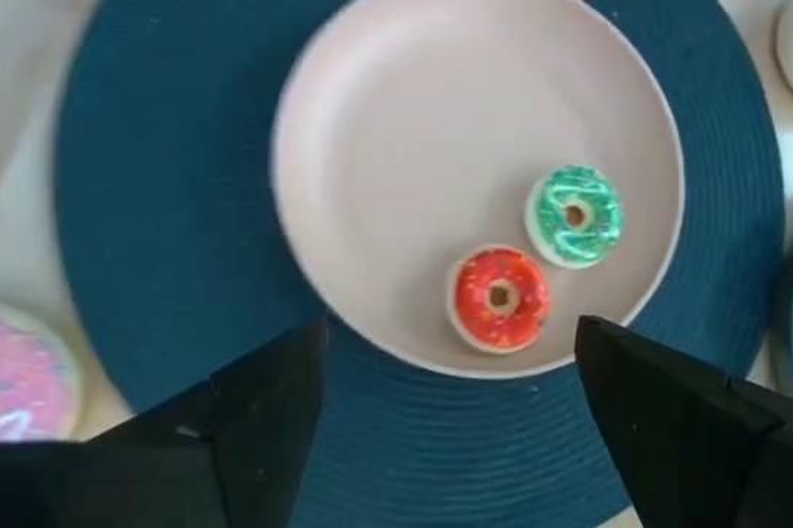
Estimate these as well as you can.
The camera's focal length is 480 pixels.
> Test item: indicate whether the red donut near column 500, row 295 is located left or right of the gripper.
right
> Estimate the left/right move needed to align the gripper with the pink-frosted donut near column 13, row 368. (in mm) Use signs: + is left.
+165
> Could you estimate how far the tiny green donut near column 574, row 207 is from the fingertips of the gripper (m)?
0.150
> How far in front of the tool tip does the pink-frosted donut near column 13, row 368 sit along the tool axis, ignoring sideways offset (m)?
0.059
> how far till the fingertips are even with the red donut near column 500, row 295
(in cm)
10.7
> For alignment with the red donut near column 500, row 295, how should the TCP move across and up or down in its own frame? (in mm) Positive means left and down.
[-27, +37]
